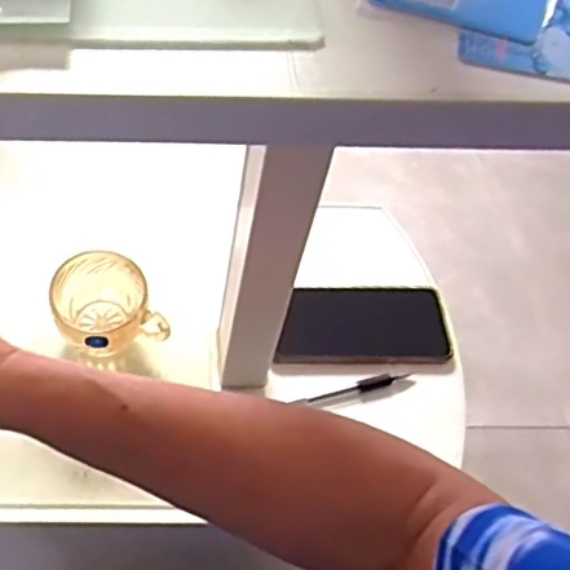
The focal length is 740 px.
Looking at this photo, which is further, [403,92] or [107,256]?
[107,256]

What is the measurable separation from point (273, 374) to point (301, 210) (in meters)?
0.24

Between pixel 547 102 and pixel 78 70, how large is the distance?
138 millimetres

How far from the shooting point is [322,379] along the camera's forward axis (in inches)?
25.82

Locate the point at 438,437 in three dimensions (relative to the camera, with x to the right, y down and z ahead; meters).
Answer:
(0.125, 0.126, 0.652)

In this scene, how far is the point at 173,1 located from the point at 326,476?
23.6 cm

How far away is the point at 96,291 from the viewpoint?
0.64m

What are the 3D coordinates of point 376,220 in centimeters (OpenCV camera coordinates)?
(9.0, -6.7, 77.0)

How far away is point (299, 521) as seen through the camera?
1.237 feet

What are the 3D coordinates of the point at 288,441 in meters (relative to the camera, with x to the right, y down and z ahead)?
(0.001, 0.076, 0.372)

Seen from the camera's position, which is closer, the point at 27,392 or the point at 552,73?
the point at 552,73

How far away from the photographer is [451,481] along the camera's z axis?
0.38 m

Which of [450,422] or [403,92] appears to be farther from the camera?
[450,422]

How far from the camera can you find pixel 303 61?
0.23 m

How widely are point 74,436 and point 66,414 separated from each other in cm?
1.5

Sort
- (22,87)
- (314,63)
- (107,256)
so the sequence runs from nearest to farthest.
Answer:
(22,87)
(314,63)
(107,256)

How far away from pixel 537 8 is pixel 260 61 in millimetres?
92

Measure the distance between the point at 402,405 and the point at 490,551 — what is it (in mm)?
326

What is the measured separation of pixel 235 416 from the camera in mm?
374

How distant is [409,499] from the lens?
1.202 ft

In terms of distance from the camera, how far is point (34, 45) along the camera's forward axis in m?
0.21

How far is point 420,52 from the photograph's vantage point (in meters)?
0.23

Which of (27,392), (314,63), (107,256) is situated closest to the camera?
(314,63)
